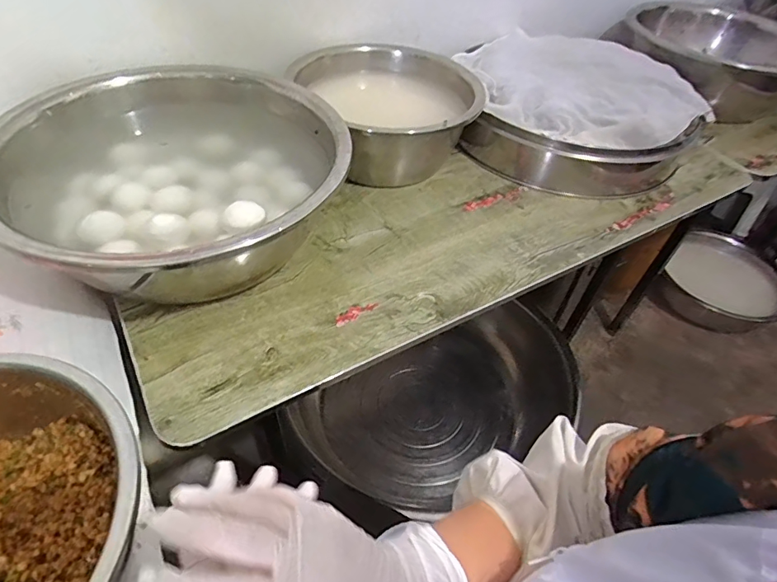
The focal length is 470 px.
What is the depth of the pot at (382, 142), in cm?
84.9
